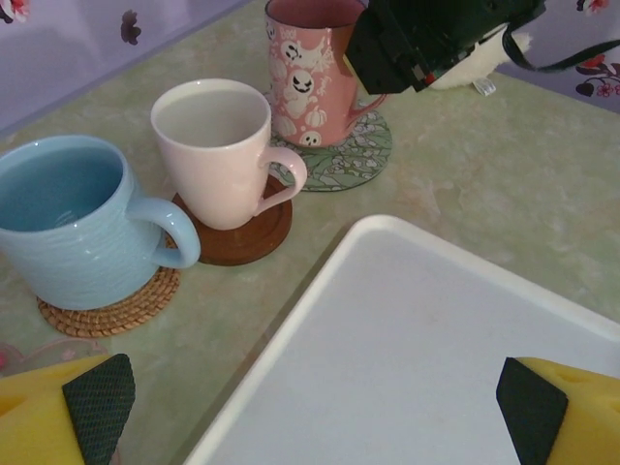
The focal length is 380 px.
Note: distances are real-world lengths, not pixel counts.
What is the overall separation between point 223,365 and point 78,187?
0.566ft

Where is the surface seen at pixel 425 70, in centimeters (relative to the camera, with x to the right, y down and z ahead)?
(7.2, -10.1, 23.5)

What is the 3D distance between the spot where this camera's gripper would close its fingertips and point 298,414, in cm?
17.9

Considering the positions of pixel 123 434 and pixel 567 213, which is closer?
pixel 123 434

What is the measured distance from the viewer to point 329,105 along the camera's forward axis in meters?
0.336

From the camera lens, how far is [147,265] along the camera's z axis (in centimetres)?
28.3

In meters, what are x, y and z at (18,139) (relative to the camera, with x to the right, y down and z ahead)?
(-0.302, -0.096, 0.390)

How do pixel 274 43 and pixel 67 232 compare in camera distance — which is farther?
pixel 274 43

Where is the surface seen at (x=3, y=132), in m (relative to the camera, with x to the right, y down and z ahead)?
(-0.334, -0.109, 0.410)

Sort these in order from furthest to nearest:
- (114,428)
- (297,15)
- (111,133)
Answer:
(111,133) → (297,15) → (114,428)

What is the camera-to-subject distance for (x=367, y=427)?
24.8cm

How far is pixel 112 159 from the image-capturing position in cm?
26.4

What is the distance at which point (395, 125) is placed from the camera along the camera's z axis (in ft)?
1.473

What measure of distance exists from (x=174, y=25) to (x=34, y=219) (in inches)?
16.14

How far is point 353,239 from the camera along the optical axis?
0.336 meters

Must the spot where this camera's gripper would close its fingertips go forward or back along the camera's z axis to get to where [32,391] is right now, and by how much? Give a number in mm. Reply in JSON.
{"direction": "back", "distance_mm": 25}

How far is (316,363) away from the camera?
0.271 m

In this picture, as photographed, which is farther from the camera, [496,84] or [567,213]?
[496,84]

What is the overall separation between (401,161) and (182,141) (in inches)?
9.13

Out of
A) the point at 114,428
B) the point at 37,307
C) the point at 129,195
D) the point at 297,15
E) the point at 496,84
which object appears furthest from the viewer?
the point at 496,84

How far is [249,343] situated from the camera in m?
0.280

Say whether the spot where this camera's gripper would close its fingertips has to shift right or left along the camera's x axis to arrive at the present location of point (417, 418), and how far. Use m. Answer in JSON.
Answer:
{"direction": "right", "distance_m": 0.071}

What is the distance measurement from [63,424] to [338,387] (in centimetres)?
21.6

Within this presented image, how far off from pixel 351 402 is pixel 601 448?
0.211 metres

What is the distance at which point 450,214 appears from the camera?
0.370 meters

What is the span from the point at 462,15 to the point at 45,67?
0.449 m

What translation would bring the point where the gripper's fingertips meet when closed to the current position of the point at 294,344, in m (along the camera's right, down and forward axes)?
(-0.013, 0.052, 0.183)
